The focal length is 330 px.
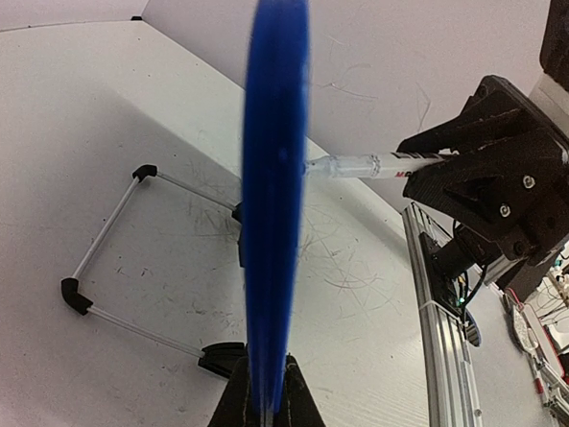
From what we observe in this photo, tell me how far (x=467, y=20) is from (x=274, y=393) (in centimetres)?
67.5

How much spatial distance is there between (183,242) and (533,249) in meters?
0.25

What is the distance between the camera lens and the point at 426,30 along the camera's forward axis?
0.51 metres

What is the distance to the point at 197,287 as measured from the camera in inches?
9.56

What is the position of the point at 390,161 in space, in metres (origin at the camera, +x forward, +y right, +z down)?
(0.114, 0.038, -0.019)

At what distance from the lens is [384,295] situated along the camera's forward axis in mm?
402

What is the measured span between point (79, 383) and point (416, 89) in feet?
2.16

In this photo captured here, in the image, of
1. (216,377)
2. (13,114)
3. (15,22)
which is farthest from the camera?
(15,22)

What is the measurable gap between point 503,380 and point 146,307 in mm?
583

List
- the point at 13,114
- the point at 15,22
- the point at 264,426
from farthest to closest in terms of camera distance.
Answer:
1. the point at 15,22
2. the point at 13,114
3. the point at 264,426

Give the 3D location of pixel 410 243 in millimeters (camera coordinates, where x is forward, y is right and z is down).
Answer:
(583, 236, 57)

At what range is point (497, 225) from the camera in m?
0.14

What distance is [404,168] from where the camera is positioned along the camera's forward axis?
0.378 feet

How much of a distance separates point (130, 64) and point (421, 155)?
1.488 feet

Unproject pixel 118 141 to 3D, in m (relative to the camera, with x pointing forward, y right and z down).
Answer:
(0.293, -0.166, -0.071)

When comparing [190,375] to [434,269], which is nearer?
[190,375]

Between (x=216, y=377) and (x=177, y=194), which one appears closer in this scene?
(x=216, y=377)

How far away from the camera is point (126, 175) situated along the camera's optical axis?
272 millimetres

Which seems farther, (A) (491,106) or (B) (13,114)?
(B) (13,114)

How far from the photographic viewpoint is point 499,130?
0.13 metres

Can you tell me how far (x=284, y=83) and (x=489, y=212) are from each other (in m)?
0.15

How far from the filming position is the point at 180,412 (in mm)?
168

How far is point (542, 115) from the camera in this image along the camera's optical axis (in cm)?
12.5
